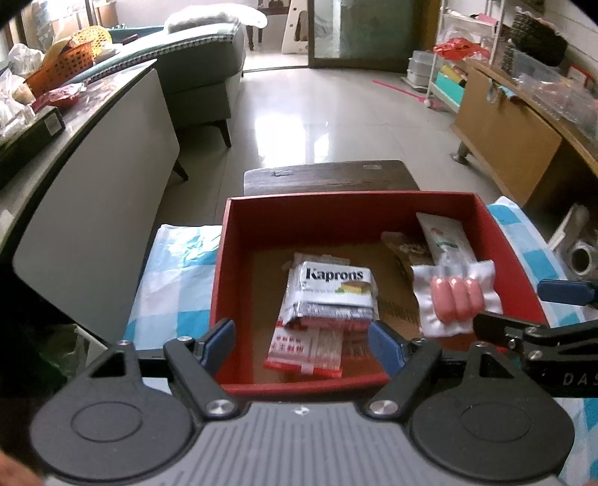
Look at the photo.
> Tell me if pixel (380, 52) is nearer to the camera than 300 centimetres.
yes
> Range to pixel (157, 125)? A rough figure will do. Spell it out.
fifty-five centimetres
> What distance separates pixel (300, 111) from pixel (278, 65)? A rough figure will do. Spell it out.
eighty-one centimetres
